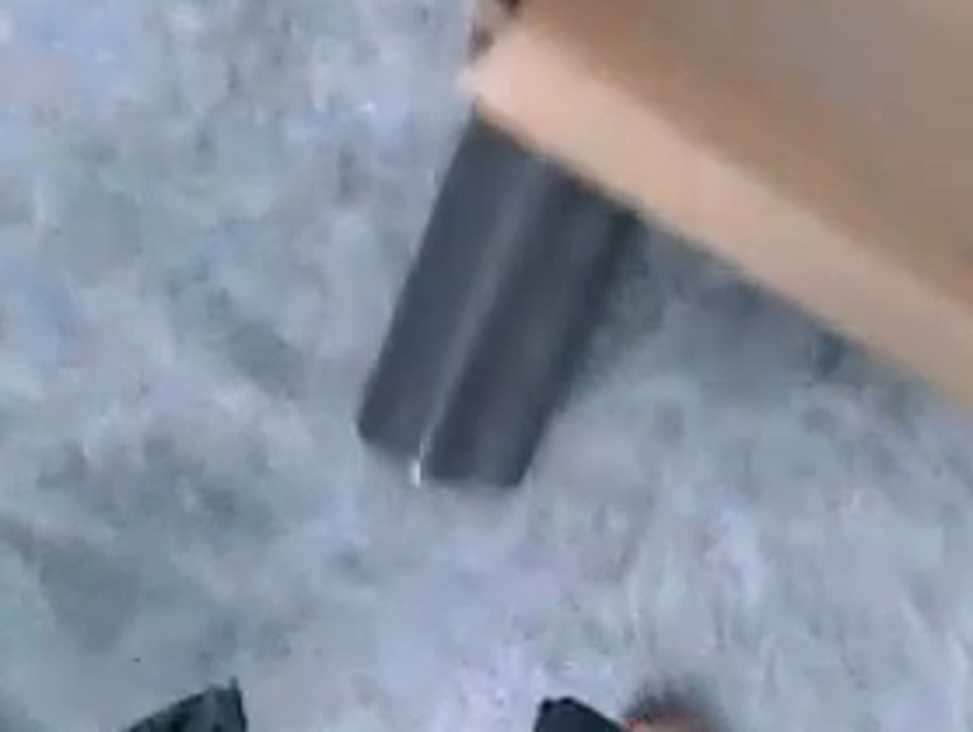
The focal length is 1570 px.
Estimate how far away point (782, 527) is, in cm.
16.4
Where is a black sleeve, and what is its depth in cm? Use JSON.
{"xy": [488, 299], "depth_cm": 14.6}
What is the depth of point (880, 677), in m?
0.168
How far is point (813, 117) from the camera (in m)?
0.150
